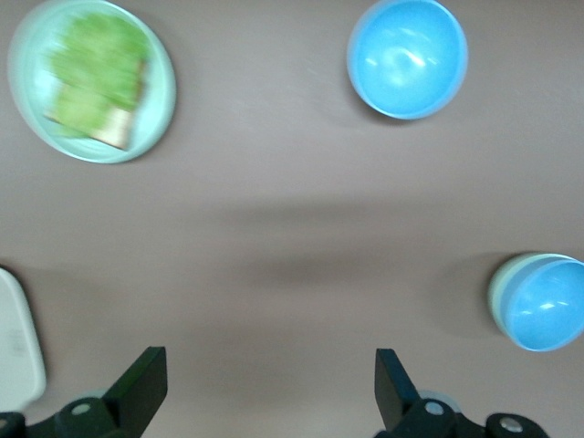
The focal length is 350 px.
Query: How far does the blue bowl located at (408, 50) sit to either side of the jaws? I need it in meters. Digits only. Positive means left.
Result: -0.155
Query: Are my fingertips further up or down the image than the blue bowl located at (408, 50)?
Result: down
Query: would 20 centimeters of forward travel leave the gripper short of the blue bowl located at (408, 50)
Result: yes
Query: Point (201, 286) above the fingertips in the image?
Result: yes
